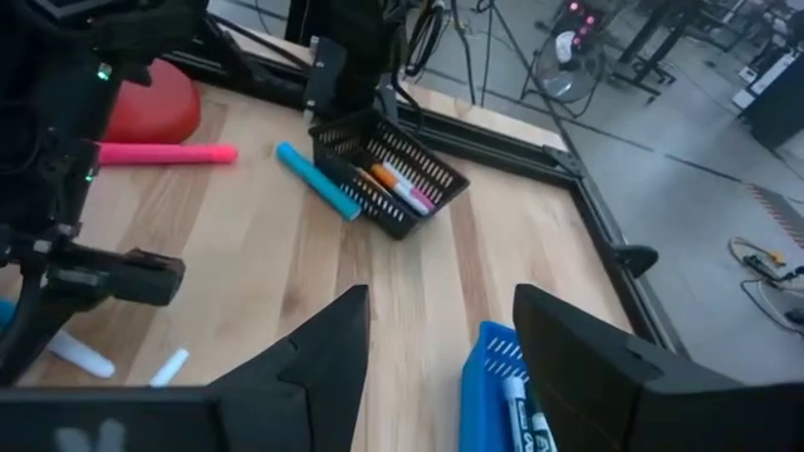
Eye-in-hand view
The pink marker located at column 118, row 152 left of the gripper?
yes
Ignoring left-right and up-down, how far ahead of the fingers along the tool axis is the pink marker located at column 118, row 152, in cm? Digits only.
26.5
